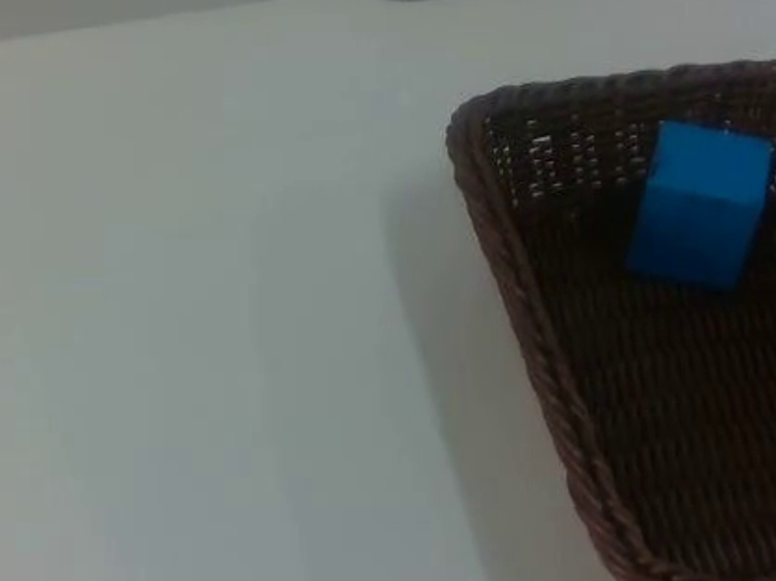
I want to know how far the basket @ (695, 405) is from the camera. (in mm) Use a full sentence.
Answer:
The basket @ (695, 405) has a depth from the camera of 497 mm.
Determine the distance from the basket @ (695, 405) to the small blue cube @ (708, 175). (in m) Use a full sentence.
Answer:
The distance of the basket @ (695, 405) from the small blue cube @ (708, 175) is about 0.102 m.
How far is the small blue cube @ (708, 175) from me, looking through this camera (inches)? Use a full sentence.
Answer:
Measured from the camera, the small blue cube @ (708, 175) is 19.9 in away.
